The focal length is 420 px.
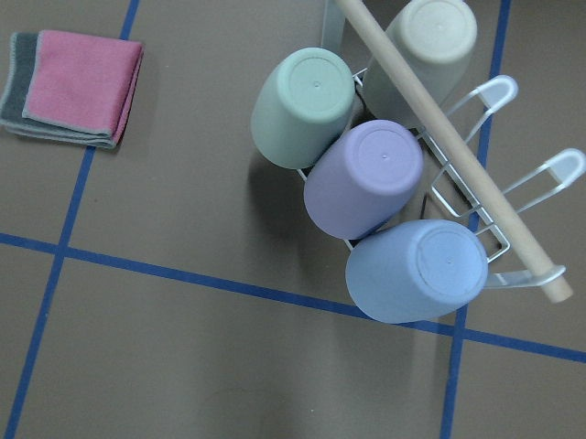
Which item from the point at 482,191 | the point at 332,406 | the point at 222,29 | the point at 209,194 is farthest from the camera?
the point at 222,29

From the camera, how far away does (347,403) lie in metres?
0.398

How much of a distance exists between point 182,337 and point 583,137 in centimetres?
45.2

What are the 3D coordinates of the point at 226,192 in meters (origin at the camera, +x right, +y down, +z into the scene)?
(-0.068, -0.026, 0.433)

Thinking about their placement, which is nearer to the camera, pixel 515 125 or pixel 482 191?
pixel 482 191

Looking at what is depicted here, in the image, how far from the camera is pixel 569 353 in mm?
400

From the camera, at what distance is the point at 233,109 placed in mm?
446

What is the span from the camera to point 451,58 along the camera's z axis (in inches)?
11.45

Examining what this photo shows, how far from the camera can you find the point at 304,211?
42.8 centimetres

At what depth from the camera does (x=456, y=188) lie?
42.8 cm

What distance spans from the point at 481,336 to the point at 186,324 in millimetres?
285

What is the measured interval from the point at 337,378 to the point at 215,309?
134 mm

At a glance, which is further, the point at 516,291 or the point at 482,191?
the point at 516,291

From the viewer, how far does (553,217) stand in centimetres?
42.0

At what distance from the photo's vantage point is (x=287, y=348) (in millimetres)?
407

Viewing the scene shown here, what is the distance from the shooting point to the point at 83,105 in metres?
0.437

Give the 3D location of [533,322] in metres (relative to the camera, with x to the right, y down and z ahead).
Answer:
(0.231, 0.101, 0.405)

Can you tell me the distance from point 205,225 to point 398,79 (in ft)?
0.796

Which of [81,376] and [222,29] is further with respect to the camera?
[222,29]

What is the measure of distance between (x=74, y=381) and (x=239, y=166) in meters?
0.264

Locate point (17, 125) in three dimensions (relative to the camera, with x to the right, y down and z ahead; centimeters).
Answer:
(-28.5, -9.6, 43.5)

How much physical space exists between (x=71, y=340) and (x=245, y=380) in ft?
0.576

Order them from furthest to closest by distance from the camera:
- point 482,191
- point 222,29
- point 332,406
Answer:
point 222,29, point 332,406, point 482,191
